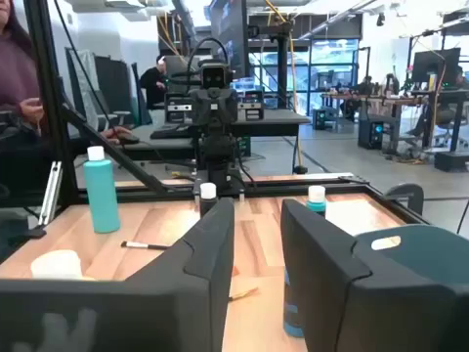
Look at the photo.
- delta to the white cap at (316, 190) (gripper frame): right: 127 mm; down: 147 mm; forward: 385 mm
